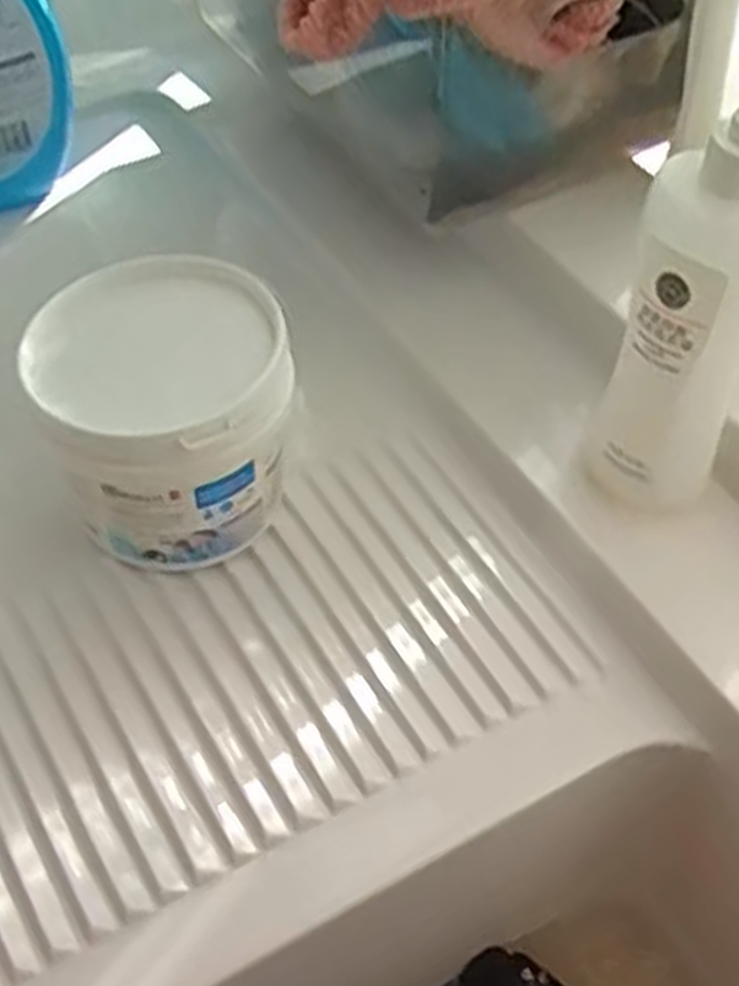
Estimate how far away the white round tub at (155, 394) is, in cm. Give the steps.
Opposite edges: (155, 256), (157, 571)
Real span ~ 15.6 cm
Apparent span = sqrt((157 - 155)**2 + (571 - 256)**2) = 315 px
Focal length ~ 1100 px
Depth = focal length * real span / apparent span = 1100 * 15.6 / 315 = 54.5 cm
